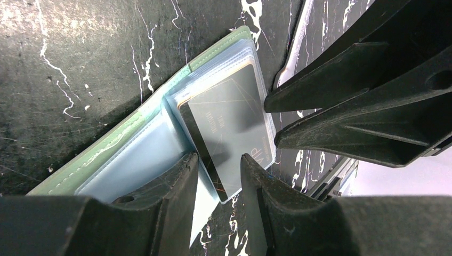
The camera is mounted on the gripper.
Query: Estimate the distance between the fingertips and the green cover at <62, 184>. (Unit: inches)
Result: Around 3.3 in.
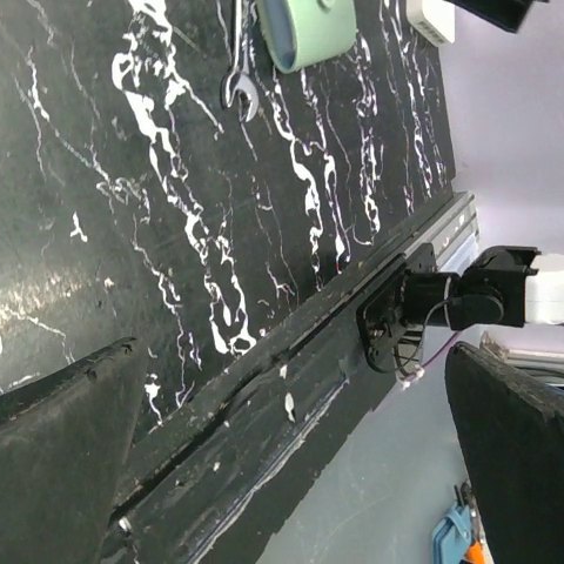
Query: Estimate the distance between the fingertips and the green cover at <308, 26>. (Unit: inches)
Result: Around 13.1 in.
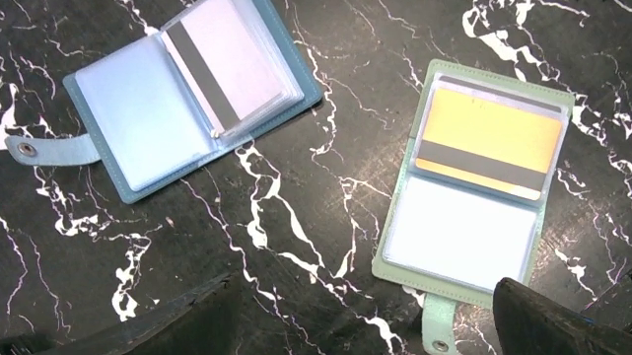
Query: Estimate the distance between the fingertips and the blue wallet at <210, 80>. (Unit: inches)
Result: Around 10.2 in.
